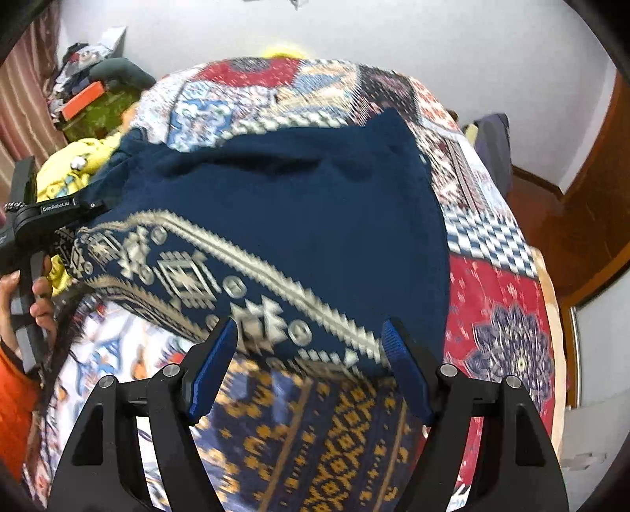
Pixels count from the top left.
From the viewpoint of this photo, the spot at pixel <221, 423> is 0.123 meters away.
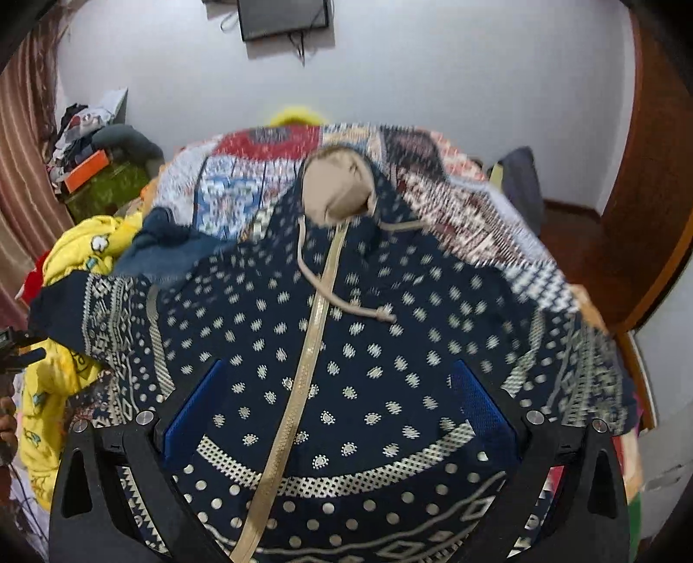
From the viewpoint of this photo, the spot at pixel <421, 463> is 0.149 meters away.
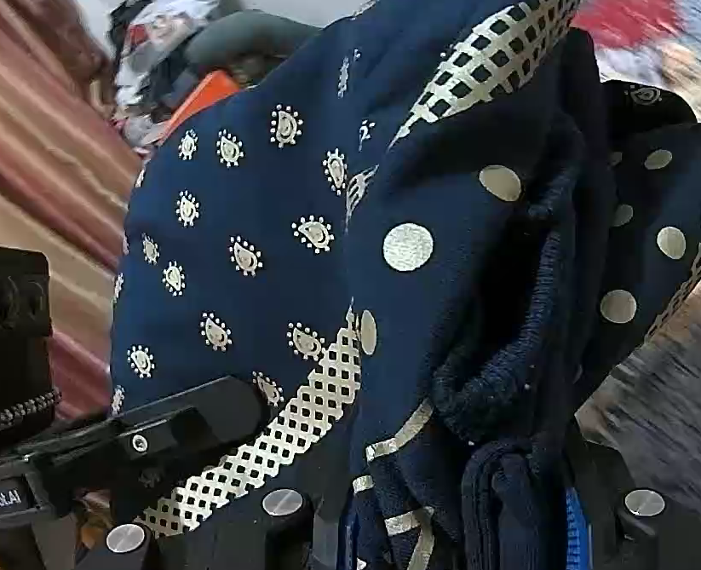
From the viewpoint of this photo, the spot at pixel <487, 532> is 0.079 meters away.
